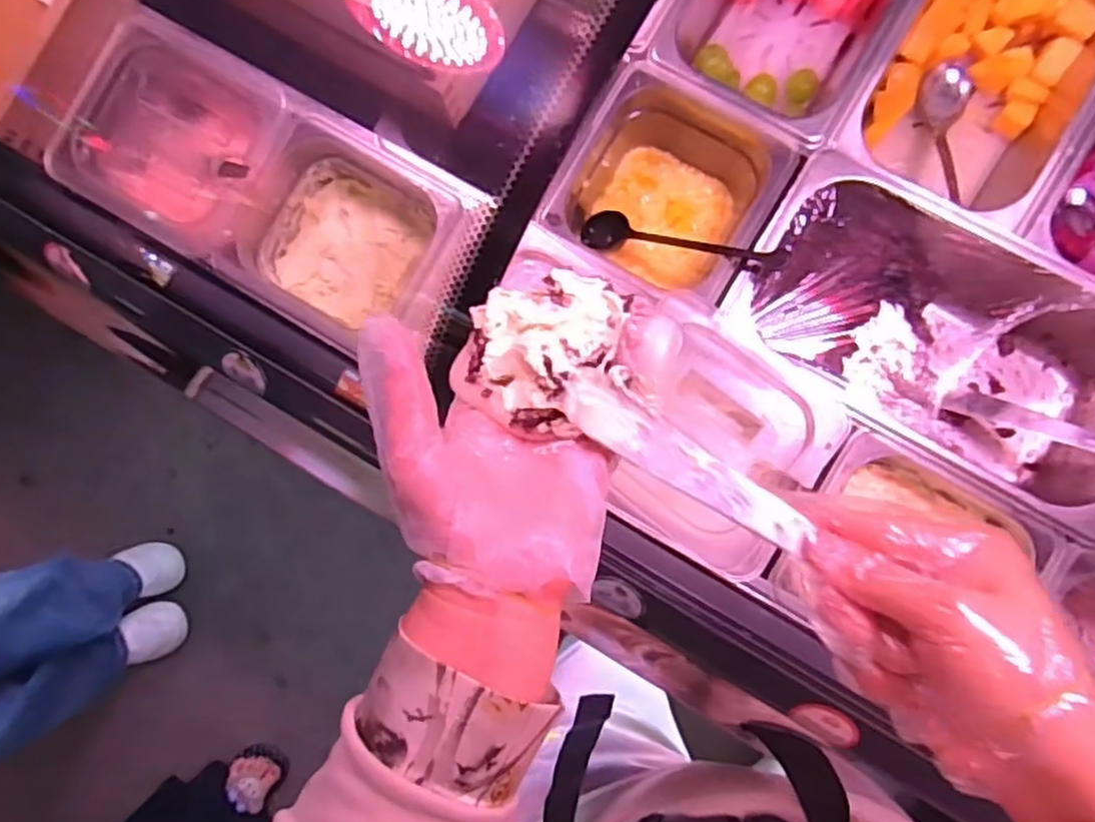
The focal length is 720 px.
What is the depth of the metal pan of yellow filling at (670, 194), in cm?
61.3
